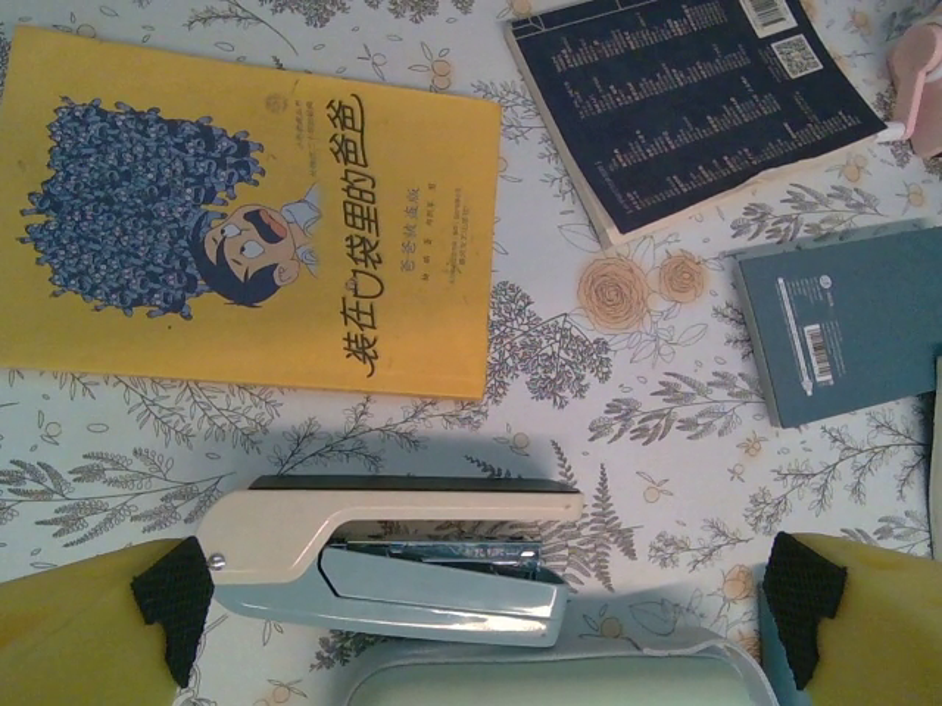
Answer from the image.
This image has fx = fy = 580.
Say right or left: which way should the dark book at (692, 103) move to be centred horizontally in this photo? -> left
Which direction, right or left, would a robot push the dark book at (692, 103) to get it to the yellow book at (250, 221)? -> left
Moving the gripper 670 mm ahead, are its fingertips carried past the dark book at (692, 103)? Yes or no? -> yes
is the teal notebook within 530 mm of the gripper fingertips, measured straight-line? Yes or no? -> yes
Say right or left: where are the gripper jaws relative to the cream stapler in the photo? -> right
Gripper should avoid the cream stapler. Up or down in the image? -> up
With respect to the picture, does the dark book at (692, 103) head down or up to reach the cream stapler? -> down
